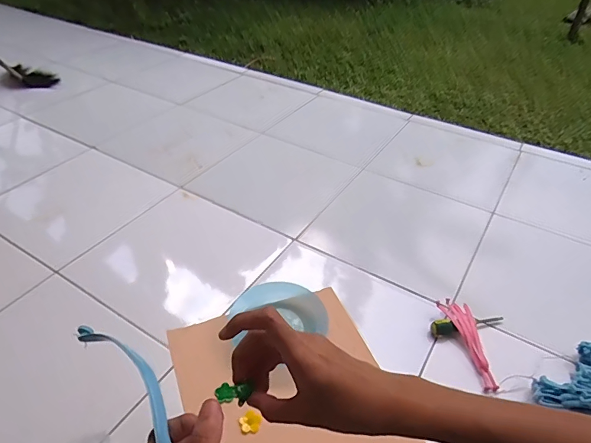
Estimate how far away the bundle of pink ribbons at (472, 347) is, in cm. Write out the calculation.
Opposite edges: (437, 301), (495, 392)
Real size ≈ 21.5 cm
Size in the image = √((495 − 437)² + (392 − 301)²) = 108 px
Focal length ≈ 420 px
Distance from the camera = focal length × real size ÷ size in the image = 420 × 21.5 ÷ 108 = 83.6 cm
